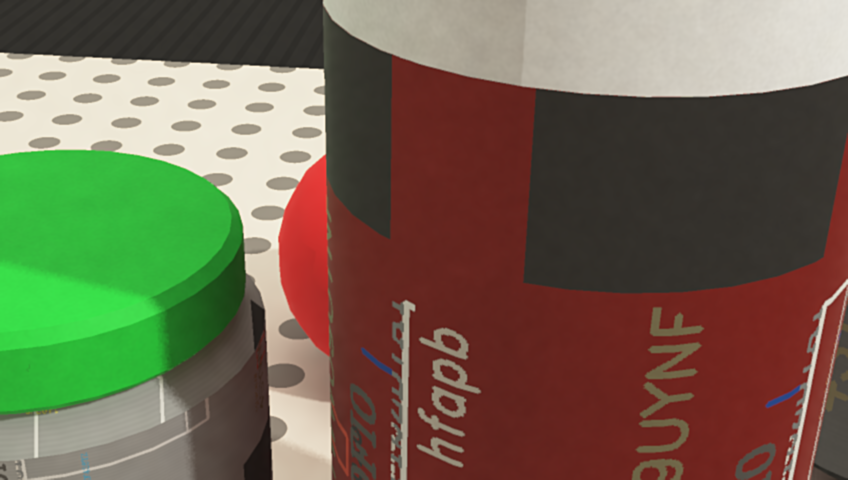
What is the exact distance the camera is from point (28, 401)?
0.614 ft

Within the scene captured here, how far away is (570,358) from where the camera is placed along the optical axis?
0.553 feet

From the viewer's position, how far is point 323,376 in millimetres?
371

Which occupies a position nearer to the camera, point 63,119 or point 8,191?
point 8,191

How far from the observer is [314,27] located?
2.916 meters

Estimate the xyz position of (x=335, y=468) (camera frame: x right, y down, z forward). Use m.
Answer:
(-0.016, 0.041, 0.217)

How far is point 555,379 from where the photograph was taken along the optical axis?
0.170 meters

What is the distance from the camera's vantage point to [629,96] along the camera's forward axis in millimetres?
150

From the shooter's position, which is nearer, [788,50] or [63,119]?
[788,50]

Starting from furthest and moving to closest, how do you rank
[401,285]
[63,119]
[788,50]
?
1. [63,119]
2. [401,285]
3. [788,50]

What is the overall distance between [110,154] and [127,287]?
5.6 centimetres

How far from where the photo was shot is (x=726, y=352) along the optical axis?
6.71 inches

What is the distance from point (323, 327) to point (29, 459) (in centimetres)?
15.7

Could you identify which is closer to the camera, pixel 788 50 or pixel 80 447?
pixel 788 50

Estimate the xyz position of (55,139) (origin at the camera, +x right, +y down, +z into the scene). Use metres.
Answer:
(-0.162, -0.044, 0.532)

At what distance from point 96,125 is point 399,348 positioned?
15.69 inches

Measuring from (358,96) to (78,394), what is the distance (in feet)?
0.215

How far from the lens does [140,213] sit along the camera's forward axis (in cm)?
22.0

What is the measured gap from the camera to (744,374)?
0.174 m

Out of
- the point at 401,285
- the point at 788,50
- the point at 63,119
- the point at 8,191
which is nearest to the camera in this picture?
the point at 788,50

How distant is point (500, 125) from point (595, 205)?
0.016 metres

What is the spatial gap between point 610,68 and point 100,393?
97 millimetres

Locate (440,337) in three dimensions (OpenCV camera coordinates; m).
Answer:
(0.002, 0.014, 0.176)
